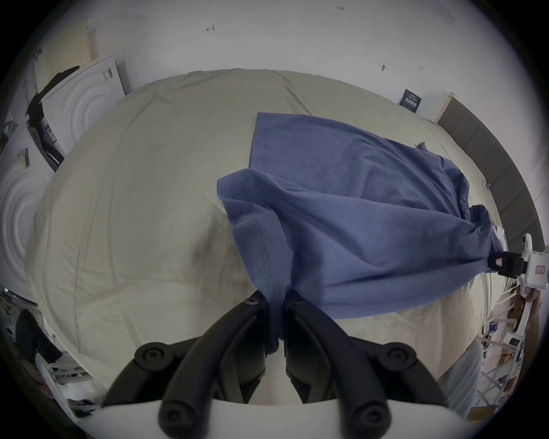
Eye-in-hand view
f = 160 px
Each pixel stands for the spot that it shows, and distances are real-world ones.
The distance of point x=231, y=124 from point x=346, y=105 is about 35 cm.
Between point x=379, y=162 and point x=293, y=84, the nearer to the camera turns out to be point x=379, y=162.
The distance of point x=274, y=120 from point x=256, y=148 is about 9 cm.
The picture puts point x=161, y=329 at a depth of 11 cm.
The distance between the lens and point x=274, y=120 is 26 cm.
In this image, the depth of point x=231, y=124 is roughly 25 cm.
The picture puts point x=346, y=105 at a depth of 37 cm.
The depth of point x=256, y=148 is 22 cm.
